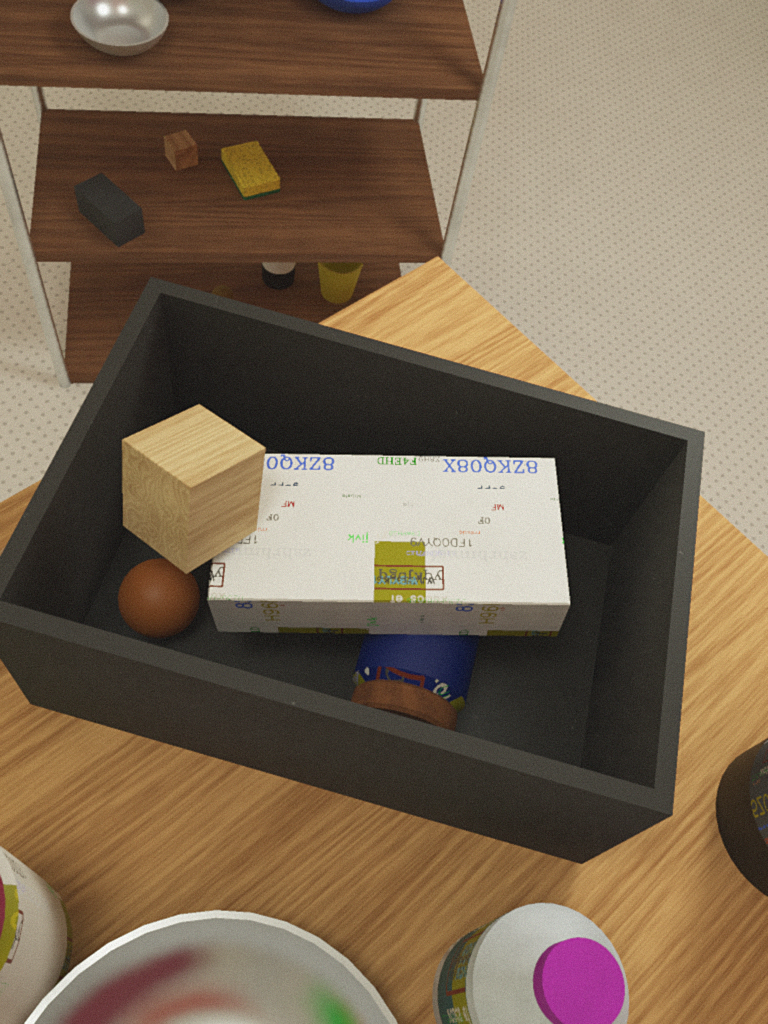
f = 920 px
Input: Is it the case that the bottle @ (x=532, y=972) is closer to the camera than the surface at (x=229, y=651)? (Y/N)
Output: Y
Input: Tell me how far into the scene the box @ (x=398, y=548) sits, measured from the camera. I need it in mm. Digits only.
Output: 444
Input: distance camera the block @ (x=191, y=486)
I need it in mm. Digits only.
Output: 386
Input: Which object lies further away from the lens, the ball @ (x=158, y=598) or the surface at (x=584, y=561)?
Output: surface at (x=584, y=561)
Input: The surface at (x=338, y=567) and the surface at (x=608, y=649): which is further from the camera?
Output: surface at (x=608, y=649)
